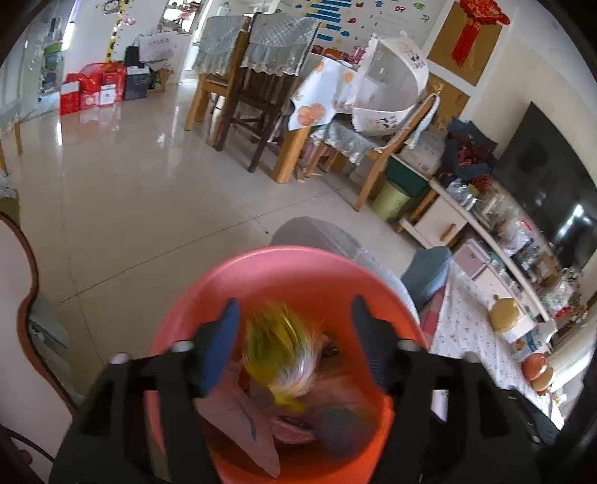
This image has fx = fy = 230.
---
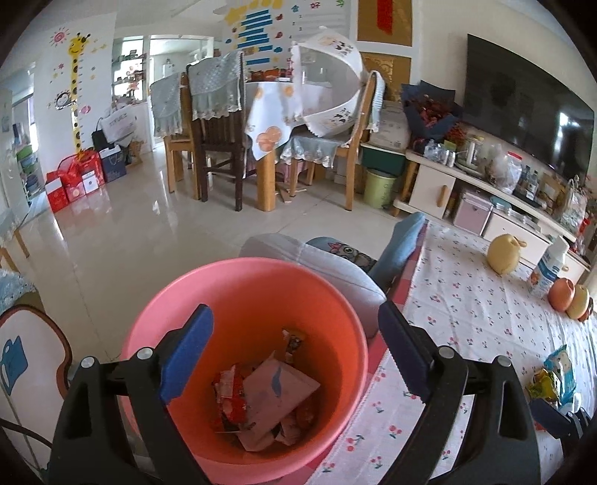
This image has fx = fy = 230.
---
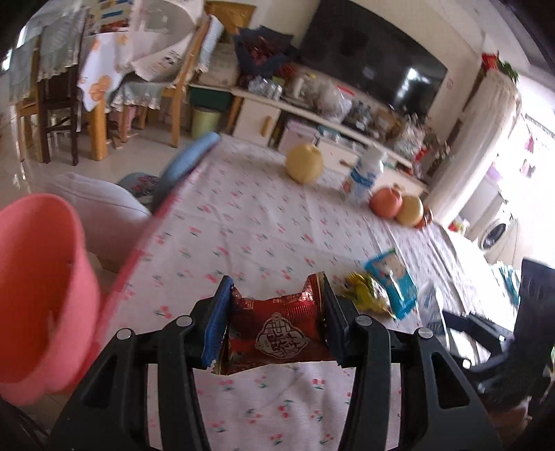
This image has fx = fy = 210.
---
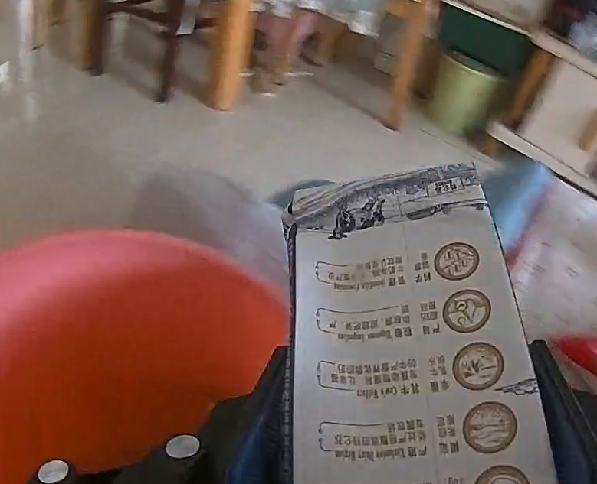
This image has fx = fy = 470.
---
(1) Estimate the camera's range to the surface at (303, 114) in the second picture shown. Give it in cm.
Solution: 104.1
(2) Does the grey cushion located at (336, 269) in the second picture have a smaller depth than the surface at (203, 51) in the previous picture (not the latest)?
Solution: yes
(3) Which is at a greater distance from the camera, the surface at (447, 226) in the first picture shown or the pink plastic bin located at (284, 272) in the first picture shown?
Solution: surface at (447, 226) in the first picture shown
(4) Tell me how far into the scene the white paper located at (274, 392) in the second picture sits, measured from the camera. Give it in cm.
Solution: 26.7
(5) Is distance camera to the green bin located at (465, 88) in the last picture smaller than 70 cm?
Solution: no
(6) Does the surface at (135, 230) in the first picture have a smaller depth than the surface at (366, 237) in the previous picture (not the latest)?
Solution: no
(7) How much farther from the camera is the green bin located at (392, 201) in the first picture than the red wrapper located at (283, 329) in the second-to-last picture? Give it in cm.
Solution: 133.5
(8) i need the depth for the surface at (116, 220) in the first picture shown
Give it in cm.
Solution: 74.1
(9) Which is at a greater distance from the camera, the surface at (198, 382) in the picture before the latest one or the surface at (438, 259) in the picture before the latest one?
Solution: surface at (438, 259) in the picture before the latest one
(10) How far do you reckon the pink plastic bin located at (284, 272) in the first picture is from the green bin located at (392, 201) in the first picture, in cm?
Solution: 142.4
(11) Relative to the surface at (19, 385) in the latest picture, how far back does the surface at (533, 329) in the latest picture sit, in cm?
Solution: 6.3
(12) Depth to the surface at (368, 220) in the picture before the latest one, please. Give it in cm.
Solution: 41.6
